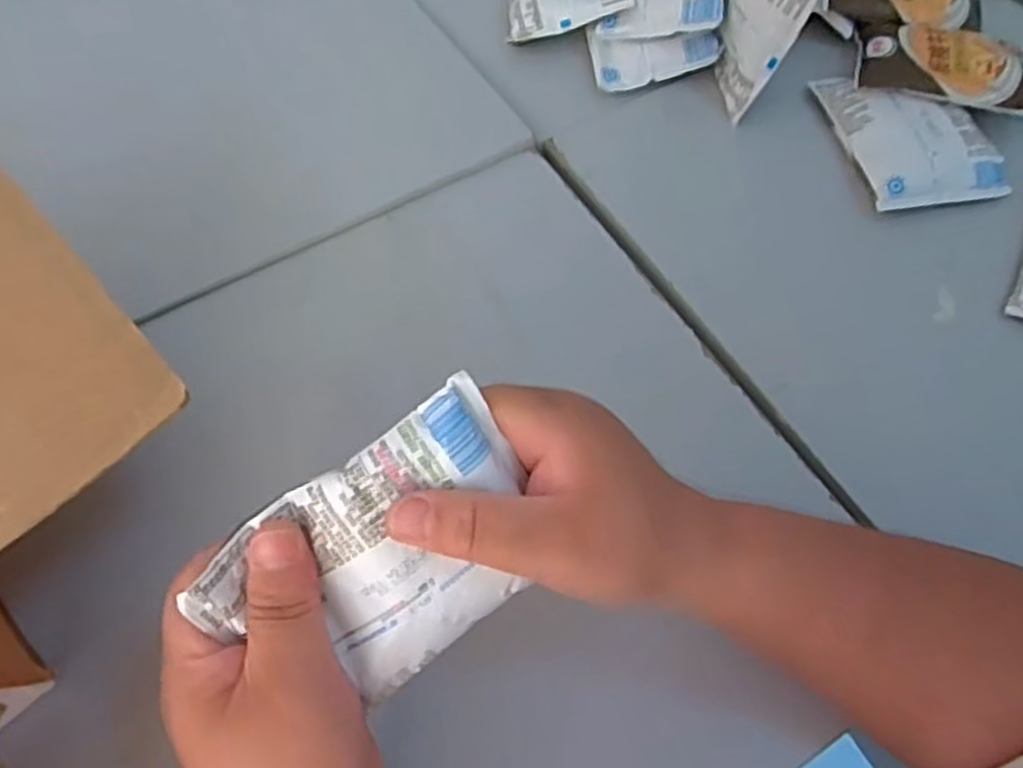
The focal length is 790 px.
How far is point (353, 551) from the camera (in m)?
0.28
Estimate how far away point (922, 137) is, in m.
0.53
